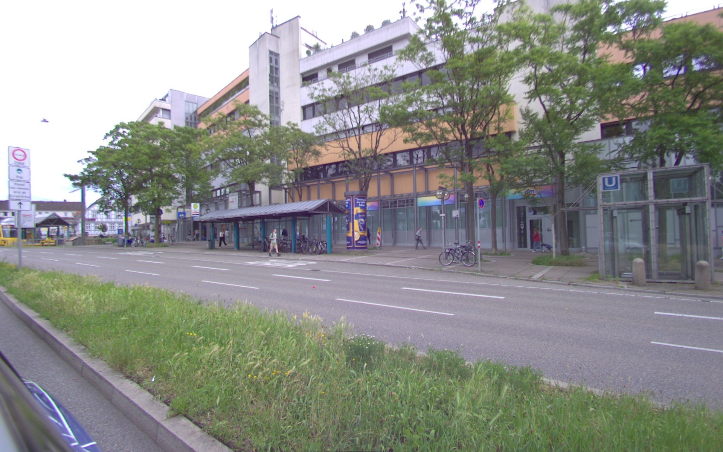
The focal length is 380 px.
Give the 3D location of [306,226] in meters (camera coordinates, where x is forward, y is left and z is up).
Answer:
(39.78, 5.21, -0.14)

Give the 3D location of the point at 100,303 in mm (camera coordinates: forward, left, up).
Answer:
(6134, 4165, -1249)

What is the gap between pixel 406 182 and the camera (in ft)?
108

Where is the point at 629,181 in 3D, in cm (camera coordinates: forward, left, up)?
(1407, -1024, 156)

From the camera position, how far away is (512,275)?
14.1 m

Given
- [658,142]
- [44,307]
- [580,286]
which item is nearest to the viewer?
[44,307]

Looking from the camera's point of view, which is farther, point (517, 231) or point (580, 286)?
point (517, 231)

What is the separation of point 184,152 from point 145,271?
28.1 meters

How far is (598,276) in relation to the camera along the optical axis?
1241cm

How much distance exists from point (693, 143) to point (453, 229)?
60.9 ft

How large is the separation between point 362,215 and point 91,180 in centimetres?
3434

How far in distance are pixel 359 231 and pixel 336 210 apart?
122 inches

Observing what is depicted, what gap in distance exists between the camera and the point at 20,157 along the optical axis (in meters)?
12.1

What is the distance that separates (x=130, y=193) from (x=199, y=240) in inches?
577

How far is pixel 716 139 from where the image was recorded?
12.6 metres

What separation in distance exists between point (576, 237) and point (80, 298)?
29.8 m

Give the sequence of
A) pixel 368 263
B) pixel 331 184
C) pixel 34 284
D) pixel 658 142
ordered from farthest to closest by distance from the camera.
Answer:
pixel 331 184 → pixel 368 263 → pixel 658 142 → pixel 34 284

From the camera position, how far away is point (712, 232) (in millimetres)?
10808

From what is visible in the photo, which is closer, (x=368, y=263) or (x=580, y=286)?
(x=580, y=286)

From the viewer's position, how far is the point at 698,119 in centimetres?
1265

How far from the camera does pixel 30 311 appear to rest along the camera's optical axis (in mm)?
6344

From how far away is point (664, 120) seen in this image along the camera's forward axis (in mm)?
15430

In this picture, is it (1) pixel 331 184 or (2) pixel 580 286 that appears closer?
(2) pixel 580 286
